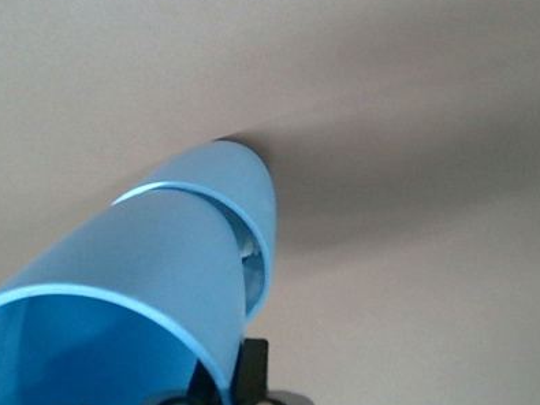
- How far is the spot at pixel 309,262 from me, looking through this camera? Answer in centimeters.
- 34cm
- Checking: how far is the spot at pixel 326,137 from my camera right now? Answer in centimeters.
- 31cm
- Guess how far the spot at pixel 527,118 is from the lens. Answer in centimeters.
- 29cm
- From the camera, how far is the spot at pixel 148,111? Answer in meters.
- 0.31m
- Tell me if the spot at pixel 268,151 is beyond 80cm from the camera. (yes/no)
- no
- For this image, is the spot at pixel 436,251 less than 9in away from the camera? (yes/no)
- no
